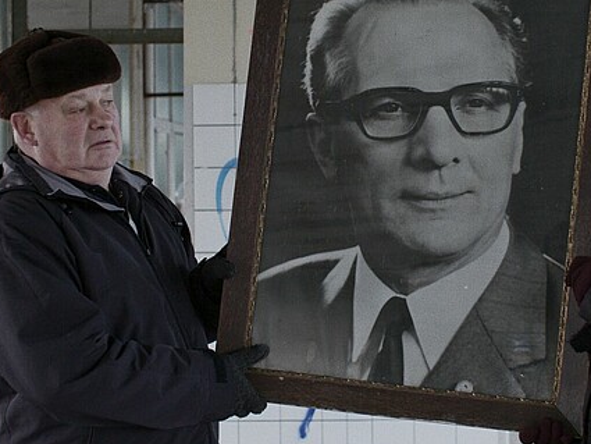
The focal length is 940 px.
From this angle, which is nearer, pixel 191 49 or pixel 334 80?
pixel 334 80

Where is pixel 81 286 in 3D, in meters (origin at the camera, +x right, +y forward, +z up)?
(-0.32, 1.43, -0.10)

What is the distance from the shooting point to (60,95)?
58.0 inches

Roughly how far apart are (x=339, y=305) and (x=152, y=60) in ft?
19.8

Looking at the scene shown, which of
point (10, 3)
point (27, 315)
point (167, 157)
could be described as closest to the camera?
point (27, 315)

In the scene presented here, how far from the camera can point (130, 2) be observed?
22.9 feet

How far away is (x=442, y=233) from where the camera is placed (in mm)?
1559

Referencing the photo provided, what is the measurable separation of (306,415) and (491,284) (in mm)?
1867

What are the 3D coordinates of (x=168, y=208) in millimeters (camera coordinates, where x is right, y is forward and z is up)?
(-230, 1726, 26)

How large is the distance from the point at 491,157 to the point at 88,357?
2.32 ft

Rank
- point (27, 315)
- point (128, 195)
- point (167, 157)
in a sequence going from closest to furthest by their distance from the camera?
point (27, 315), point (128, 195), point (167, 157)

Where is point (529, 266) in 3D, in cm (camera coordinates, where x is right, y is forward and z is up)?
(38, 153, -7)

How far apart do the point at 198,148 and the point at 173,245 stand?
1.68 metres

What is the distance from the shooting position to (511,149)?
1525mm

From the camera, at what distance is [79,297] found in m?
1.38

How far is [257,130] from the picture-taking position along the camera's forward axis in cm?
155

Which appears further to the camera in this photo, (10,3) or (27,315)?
(10,3)

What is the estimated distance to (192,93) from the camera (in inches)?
130

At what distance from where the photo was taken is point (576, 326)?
151 centimetres

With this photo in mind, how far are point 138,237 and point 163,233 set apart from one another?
8 centimetres

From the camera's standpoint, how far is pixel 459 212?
155 cm

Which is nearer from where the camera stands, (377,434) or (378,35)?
(378,35)

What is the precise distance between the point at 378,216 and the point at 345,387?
0.29 meters
